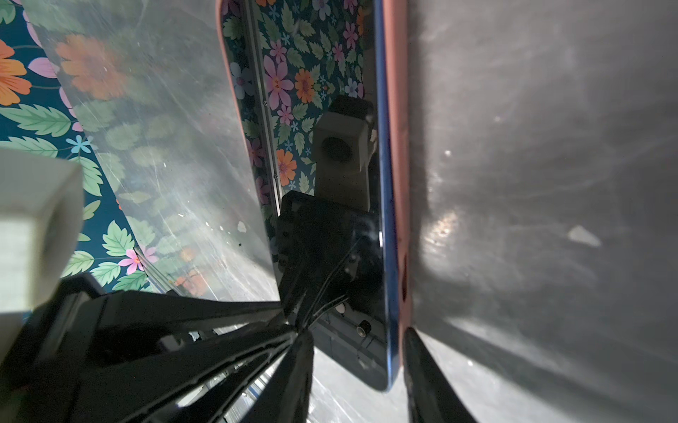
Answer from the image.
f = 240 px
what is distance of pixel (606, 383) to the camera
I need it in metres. 0.066 metres
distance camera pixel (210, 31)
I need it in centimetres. 11.3 centimetres
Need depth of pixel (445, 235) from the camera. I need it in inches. 3.1 inches
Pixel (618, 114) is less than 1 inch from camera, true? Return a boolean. false
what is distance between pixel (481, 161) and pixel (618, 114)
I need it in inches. 1.0 inches
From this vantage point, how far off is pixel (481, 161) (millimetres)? 64 millimetres
